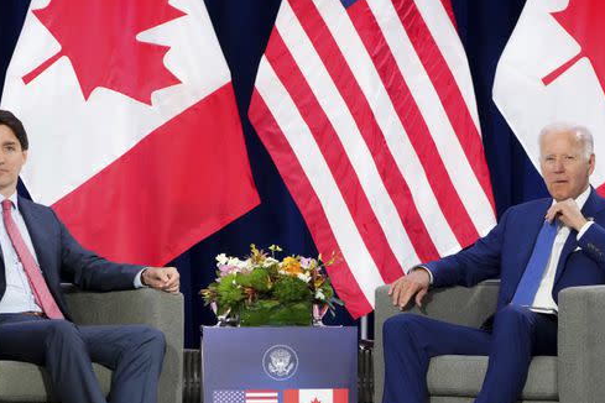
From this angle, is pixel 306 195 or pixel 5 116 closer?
pixel 5 116

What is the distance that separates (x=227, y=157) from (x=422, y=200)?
812 millimetres

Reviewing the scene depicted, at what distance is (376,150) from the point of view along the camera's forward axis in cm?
1028

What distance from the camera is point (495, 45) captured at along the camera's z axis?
11.4m

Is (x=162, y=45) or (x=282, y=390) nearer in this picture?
(x=282, y=390)

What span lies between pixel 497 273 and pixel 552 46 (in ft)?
6.19

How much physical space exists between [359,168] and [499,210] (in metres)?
1.30

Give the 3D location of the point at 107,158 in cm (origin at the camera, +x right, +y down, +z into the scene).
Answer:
(-78, -17, 1004)

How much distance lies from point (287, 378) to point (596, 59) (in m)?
2.81

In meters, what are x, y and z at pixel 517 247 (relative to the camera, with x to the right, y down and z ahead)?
(0.72, 0.16, 8.48)

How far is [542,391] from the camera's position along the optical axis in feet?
24.7

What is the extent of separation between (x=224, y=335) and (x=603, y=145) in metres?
2.72

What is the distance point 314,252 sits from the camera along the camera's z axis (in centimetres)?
1116

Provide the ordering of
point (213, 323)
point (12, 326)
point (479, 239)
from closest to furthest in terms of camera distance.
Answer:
1. point (12, 326)
2. point (479, 239)
3. point (213, 323)

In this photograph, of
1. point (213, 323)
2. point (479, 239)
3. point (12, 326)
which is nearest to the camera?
point (12, 326)

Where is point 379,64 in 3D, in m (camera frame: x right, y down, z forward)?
(0.31, -0.56, 10.37)

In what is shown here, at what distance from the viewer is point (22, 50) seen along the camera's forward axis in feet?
33.0

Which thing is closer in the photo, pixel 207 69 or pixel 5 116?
pixel 5 116

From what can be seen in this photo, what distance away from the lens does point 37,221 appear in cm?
857

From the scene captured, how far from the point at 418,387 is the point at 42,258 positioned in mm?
1424

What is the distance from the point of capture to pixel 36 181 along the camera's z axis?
9991 mm

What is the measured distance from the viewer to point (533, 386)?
7563 millimetres

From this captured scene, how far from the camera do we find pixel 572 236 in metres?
8.27
